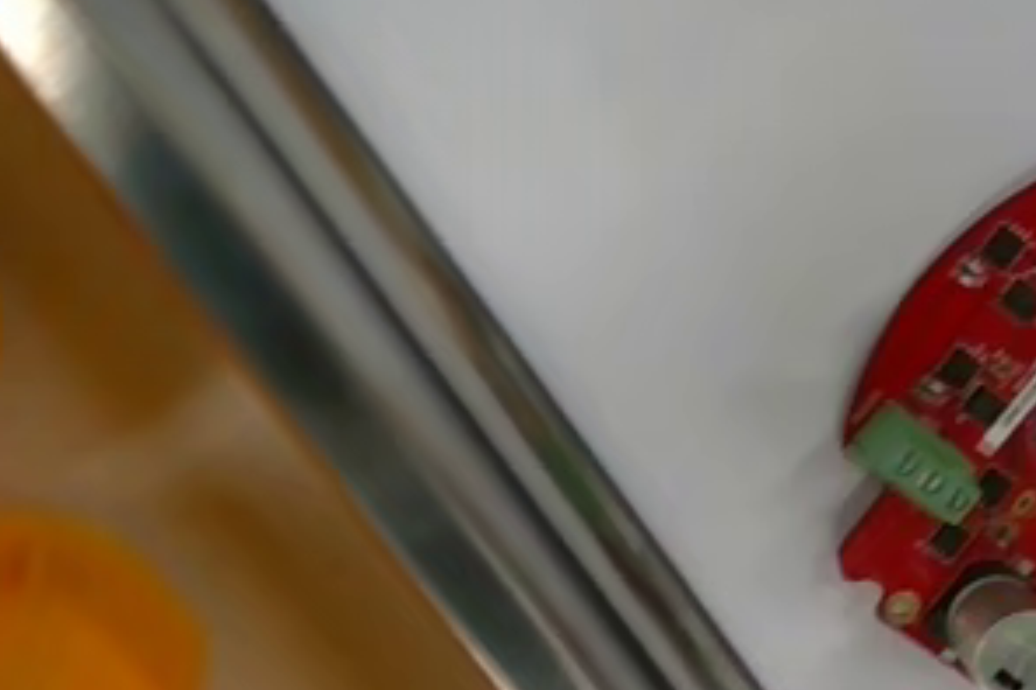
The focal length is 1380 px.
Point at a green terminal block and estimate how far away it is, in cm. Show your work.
Position in the image: (897, 450)
Opposite edges: (865, 425), (974, 507)
Apparent span = sqrt((974 - 865)^2 + (507 - 425)^2) = 136 px
True span: about 2.1 cm
Distance = focal length * true span / apparent span = 1380 * 2.1 / 136 = 21.3 cm
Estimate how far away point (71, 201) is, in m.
0.183
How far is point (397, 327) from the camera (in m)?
0.183
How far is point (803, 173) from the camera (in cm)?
19.6
